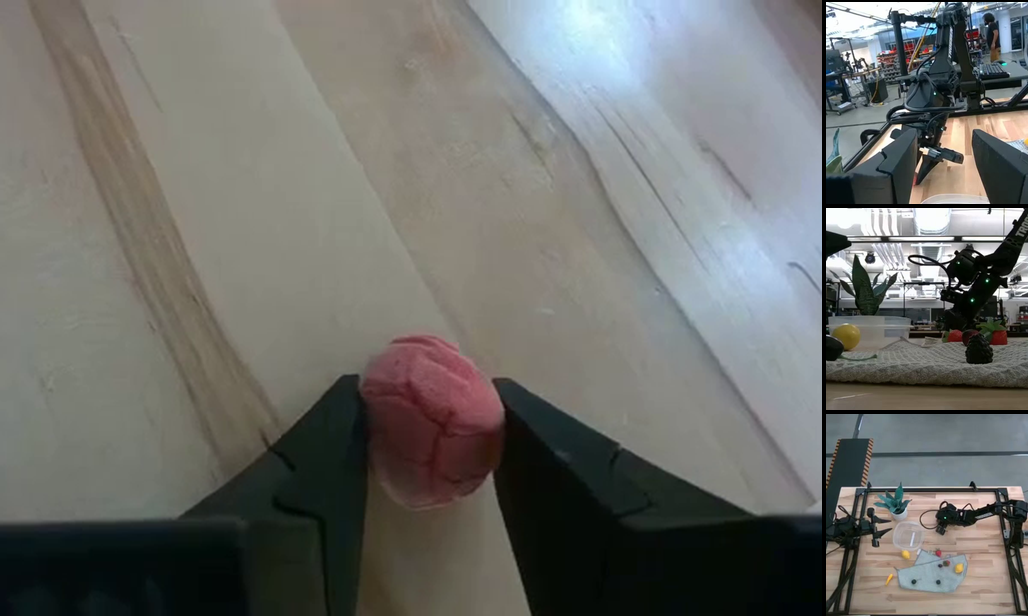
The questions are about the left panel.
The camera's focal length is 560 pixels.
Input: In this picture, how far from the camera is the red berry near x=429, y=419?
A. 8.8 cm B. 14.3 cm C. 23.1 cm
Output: A
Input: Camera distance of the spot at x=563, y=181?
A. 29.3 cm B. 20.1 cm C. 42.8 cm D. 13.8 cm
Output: D
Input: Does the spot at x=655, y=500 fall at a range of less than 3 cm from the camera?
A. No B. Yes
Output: A
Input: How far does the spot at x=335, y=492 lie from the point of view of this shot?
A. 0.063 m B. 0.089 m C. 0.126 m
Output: A
